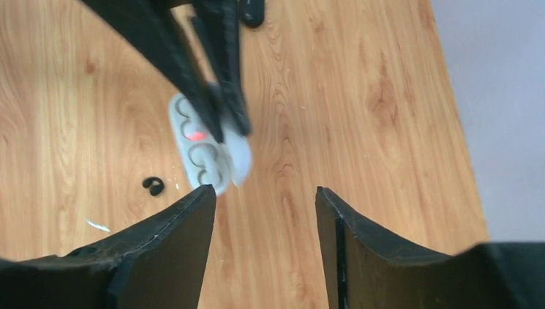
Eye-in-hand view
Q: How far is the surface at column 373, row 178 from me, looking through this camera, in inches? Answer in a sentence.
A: The surface at column 373, row 178 sits 19.5 in from the camera.
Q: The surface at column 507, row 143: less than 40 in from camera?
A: yes
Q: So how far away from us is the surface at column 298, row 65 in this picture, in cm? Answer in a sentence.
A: The surface at column 298, row 65 sits 50.2 cm from the camera.
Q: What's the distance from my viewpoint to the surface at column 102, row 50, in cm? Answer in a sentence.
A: The range from the camera to the surface at column 102, row 50 is 43.7 cm.
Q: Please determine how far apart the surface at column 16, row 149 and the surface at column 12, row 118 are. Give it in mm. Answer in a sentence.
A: The Euclidean distance from the surface at column 16, row 149 to the surface at column 12, row 118 measures 39 mm.
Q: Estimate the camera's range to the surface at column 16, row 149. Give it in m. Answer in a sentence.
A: The camera is separated from the surface at column 16, row 149 by 0.390 m.
